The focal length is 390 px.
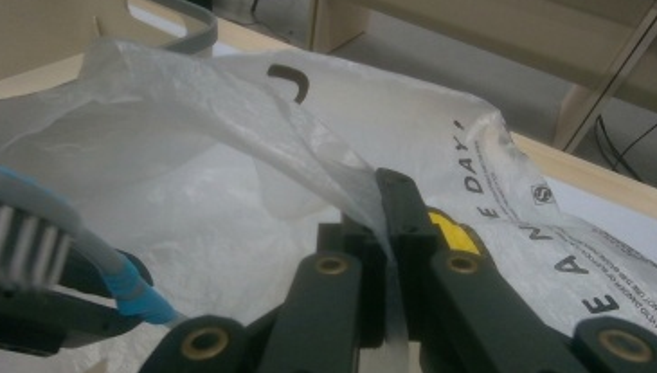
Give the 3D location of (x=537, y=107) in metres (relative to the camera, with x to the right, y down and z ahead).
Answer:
(1.043, -0.396, 1.906)

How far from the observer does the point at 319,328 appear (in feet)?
0.185

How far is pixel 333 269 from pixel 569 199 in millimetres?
385

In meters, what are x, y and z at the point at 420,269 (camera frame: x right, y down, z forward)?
(0.018, 0.017, 0.079)

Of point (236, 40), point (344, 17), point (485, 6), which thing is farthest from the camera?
point (344, 17)

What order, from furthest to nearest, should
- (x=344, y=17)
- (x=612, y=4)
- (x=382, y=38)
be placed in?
1. (x=382, y=38)
2. (x=344, y=17)
3. (x=612, y=4)

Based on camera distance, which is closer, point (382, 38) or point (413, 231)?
point (413, 231)

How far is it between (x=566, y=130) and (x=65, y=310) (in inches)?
72.62

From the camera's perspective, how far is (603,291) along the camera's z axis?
20.3cm

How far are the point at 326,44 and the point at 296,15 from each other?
0.424 metres

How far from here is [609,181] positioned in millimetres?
428

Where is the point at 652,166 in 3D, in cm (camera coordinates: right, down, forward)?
(130.2, -7.9, 152.1)

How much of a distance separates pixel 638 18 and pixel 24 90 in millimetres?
1579

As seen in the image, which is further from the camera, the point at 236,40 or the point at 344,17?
the point at 344,17

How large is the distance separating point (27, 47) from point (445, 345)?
1.580ft

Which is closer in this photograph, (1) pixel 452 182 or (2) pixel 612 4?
(1) pixel 452 182

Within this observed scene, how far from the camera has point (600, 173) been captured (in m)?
0.435

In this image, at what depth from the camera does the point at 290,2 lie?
7.456ft

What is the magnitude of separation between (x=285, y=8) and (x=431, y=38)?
0.876 meters

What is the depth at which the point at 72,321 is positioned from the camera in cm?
12.1

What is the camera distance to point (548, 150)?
1.459ft

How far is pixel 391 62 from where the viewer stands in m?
2.012

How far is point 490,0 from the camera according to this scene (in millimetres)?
1384
